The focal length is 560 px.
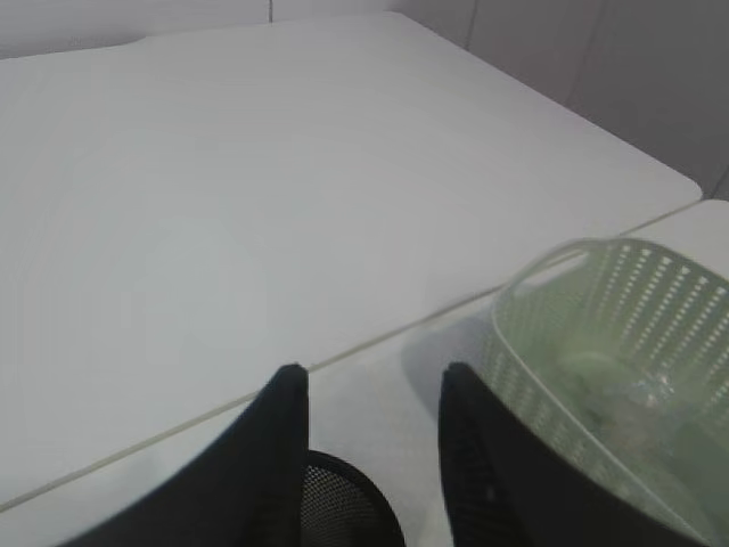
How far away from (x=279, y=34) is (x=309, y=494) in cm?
73.2

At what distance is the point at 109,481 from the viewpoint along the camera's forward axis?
30.1cm

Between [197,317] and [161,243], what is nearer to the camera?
[197,317]

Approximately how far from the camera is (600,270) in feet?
1.17

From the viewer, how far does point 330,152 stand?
576 millimetres

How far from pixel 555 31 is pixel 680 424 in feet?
3.26

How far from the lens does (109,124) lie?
1.906 feet

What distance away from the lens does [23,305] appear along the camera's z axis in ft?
1.27

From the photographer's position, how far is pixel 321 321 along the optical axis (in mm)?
398

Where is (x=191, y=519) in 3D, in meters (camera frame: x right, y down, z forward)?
(-0.020, 0.031, 0.066)

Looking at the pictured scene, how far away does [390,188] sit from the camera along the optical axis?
53.5cm

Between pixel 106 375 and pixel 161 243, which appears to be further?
pixel 161 243

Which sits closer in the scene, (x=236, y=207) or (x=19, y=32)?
(x=236, y=207)

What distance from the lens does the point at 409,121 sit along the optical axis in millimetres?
644

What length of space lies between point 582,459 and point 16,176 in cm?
50.2

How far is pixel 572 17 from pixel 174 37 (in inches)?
31.36

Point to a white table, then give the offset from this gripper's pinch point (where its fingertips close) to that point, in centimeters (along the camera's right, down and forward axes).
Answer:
(172,228), offset (-16.1, -5.4, 34.2)

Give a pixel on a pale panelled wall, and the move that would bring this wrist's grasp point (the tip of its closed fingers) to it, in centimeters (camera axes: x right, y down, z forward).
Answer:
(592, 68), offset (49.1, -43.6, 110.6)

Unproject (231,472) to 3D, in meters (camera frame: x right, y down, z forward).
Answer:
(-0.018, 0.030, 0.078)
